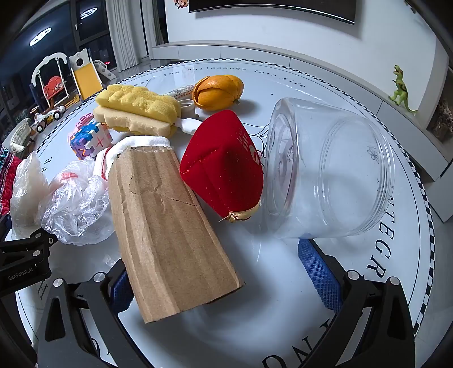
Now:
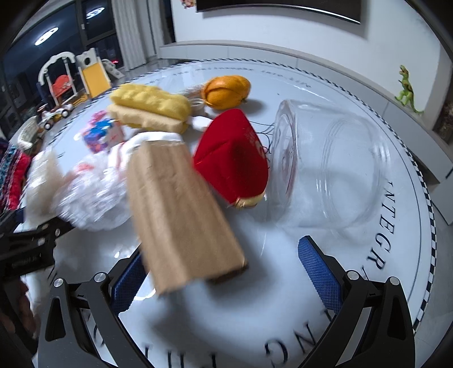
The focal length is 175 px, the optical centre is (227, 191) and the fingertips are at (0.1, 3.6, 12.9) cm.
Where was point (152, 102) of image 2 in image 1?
[138, 104]
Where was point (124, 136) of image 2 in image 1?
[111, 140]
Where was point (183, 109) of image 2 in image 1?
[171, 111]
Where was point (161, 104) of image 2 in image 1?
[148, 105]
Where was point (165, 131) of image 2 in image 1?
[152, 135]
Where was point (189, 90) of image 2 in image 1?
[179, 90]
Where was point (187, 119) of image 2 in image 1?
[175, 121]
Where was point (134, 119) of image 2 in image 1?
[120, 122]
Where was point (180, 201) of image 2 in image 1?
[166, 217]
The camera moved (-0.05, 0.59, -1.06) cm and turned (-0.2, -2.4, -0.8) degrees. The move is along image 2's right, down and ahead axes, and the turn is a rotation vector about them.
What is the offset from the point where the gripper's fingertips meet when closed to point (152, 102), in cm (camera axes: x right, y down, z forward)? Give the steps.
Match in image 1: (138, 104)
Lens distortion: too large to triangulate
Depth by eye ~ 15.2 cm
Right of the camera ~ -7.8 cm
Down from the camera ~ -9.1 cm
From the fingertips = (right, down, depth) - fingertips = (-7.8, -9.1, 15.2) - (0.1, 3.6, 12.9) = (-7.9, -12.7, 2.3) cm
Would the fingertips close on that exact spot? no
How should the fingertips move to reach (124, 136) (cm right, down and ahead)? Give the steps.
Match in image 1: (111, 140)
Lens distortion: too large to triangulate
Depth by eye ~ 18.9 cm
Right of the camera ~ -13.2 cm
Down from the camera ~ -7.0 cm
From the fingertips = (right, down, depth) - fingertips = (-13.2, -7.0, 18.9) - (0.1, 3.6, 12.9) = (-13.3, -10.6, 6.0) cm
Would the fingertips close on that exact spot? no
